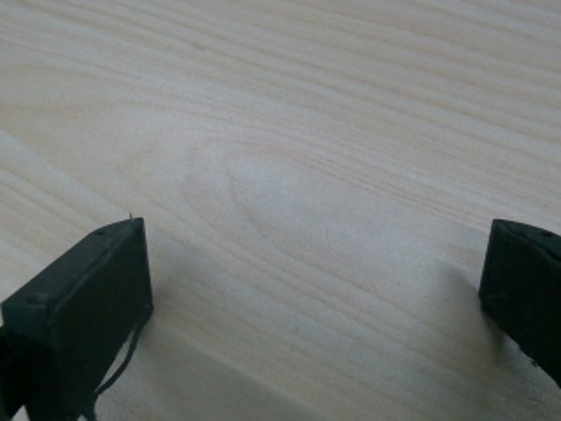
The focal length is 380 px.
How far off is the surface at (x=423, y=197) from whoever took this picture?
11.3 cm
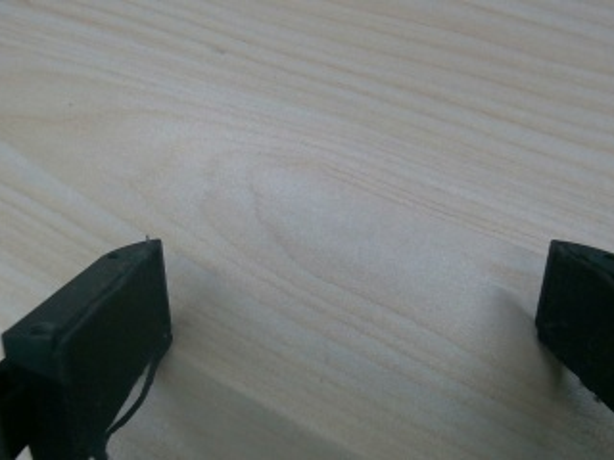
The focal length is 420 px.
How far off is the surface at (x=607, y=75) from whoever took this picture?
13.6 cm
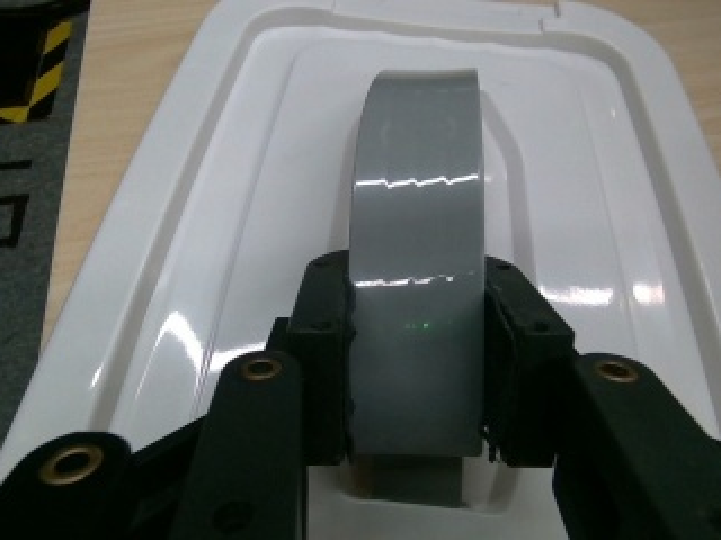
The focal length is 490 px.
How far off is the surface at (x=134, y=320) from whoever took this picture?
12.0 cm
